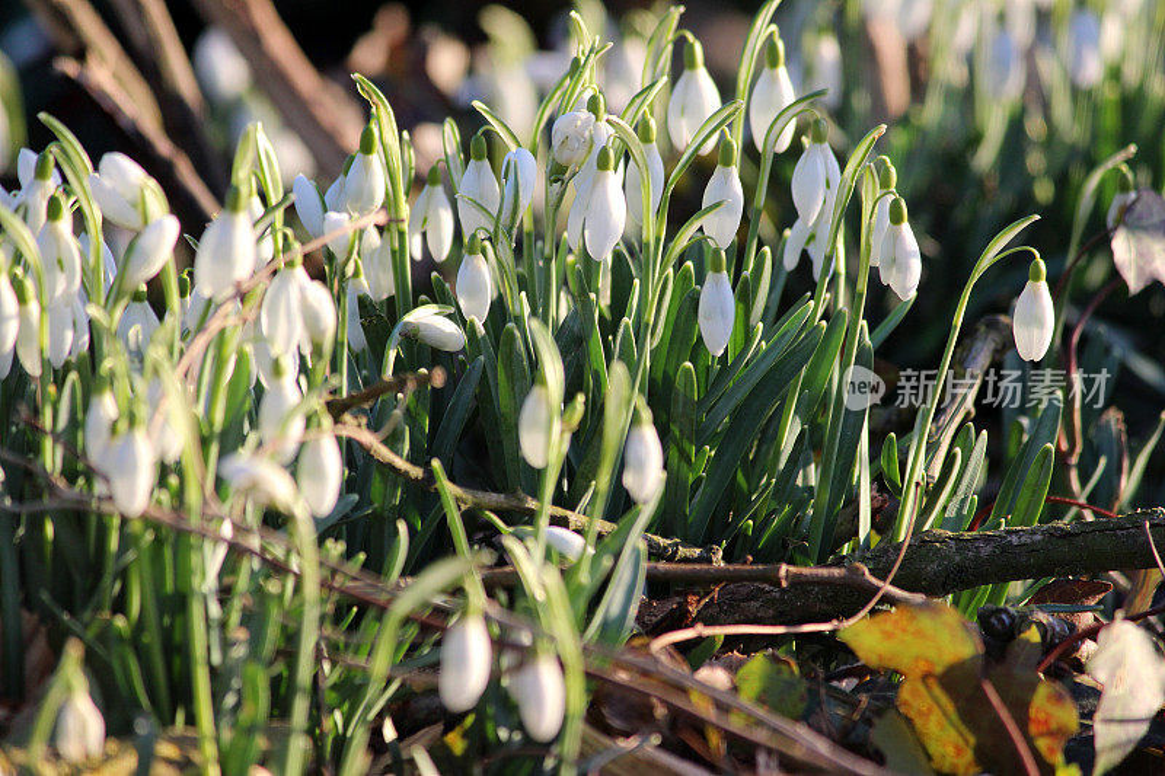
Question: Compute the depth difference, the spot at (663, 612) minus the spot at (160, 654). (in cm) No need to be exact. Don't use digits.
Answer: Six centimetres.

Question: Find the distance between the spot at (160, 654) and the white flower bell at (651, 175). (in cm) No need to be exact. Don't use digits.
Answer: Sixteen centimetres.

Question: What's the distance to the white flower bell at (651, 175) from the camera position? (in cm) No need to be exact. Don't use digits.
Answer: Forty-one centimetres.

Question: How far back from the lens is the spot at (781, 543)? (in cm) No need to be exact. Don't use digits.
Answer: Forty-two centimetres.

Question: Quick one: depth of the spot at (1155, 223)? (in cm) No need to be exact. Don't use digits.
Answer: Forty-six centimetres.

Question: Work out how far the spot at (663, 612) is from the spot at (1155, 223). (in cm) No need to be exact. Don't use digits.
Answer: Eighteen centimetres.

